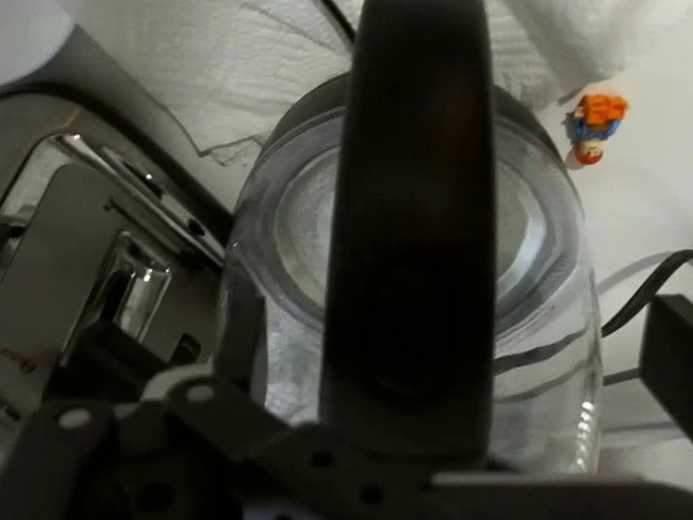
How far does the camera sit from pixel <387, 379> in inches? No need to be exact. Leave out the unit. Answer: 5
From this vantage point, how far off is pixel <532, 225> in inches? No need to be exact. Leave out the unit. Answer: 9
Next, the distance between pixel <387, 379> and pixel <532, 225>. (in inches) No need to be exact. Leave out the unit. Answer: 4
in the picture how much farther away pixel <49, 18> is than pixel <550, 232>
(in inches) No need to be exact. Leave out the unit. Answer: 3
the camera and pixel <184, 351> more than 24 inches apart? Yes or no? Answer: No.
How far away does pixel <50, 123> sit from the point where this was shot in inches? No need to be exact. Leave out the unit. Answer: 12
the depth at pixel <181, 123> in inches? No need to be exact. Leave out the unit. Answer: 13
